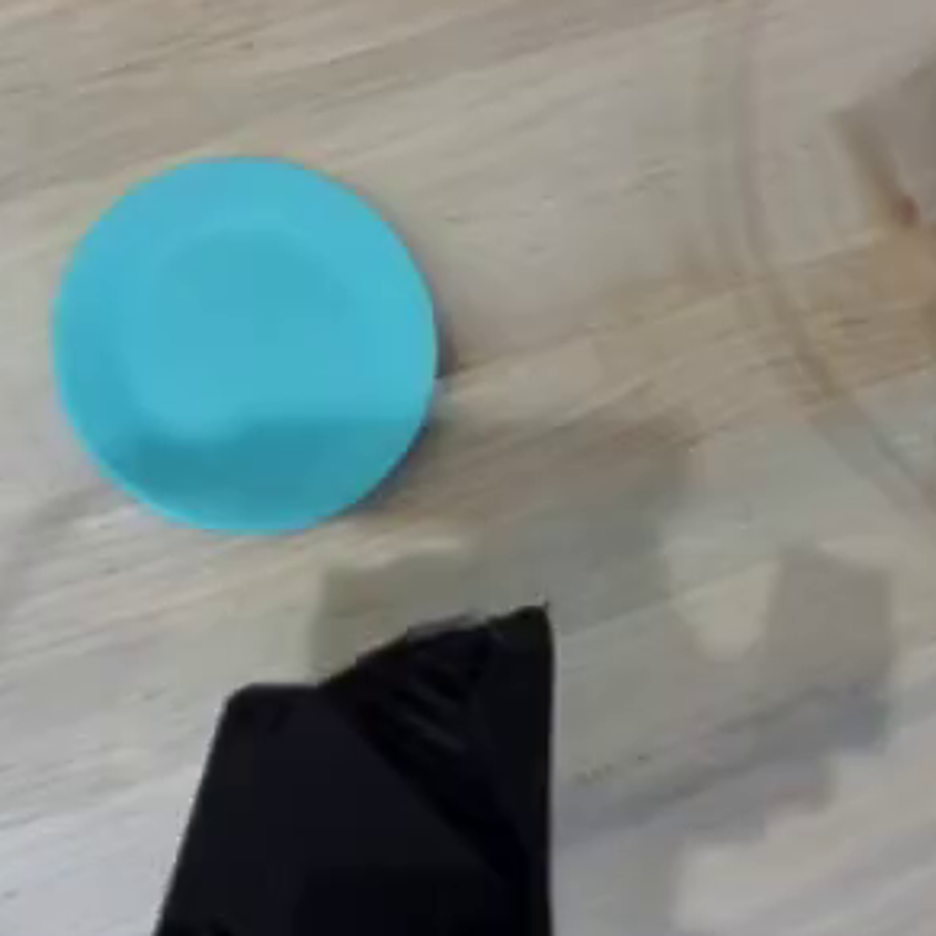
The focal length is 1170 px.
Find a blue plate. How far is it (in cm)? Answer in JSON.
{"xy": [245, 306], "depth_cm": 36.2}
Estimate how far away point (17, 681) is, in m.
0.36
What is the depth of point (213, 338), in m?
0.36
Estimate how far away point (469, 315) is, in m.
0.38
